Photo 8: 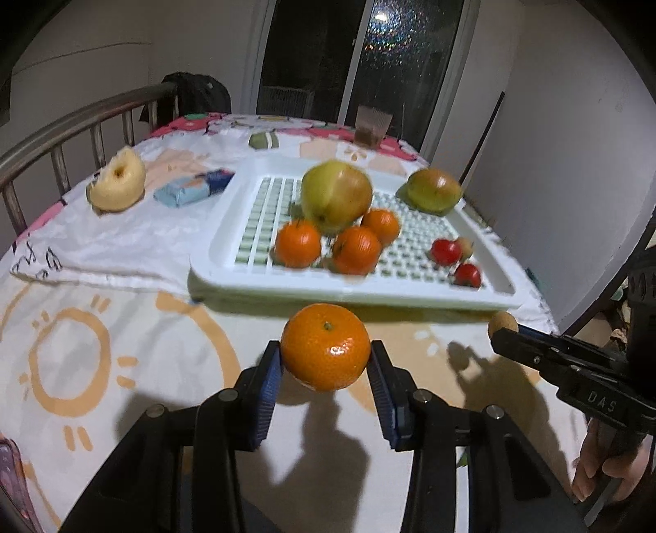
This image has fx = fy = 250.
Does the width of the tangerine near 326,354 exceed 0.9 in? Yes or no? Yes
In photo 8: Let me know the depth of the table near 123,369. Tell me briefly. The depth is 4.8 in.
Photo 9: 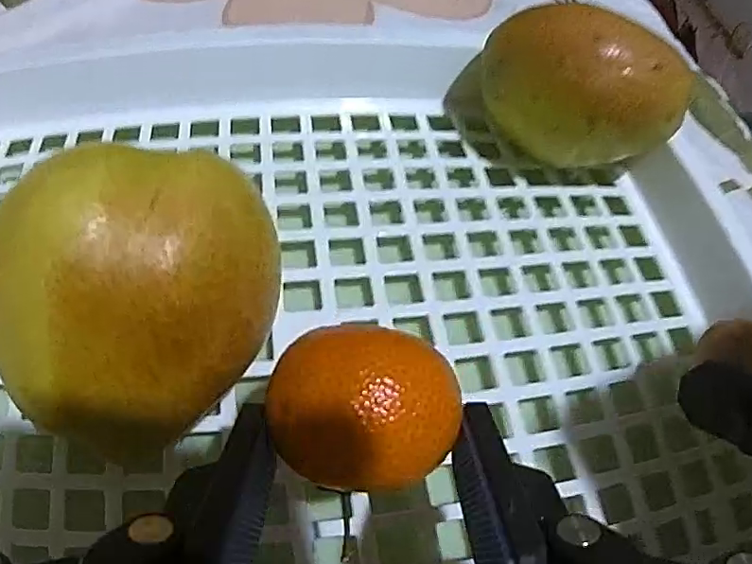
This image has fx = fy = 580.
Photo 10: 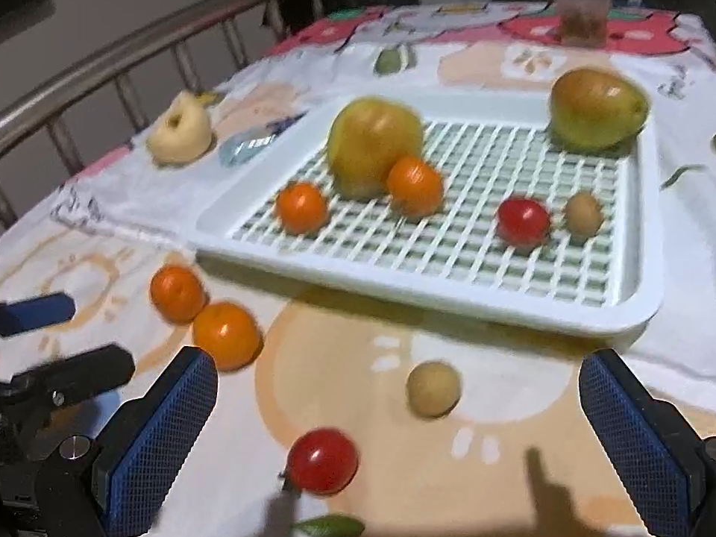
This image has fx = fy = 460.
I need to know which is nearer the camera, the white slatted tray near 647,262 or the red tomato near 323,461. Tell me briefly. The red tomato is closest.
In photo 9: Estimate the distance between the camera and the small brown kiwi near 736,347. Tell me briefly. Roughly 5.2 in.
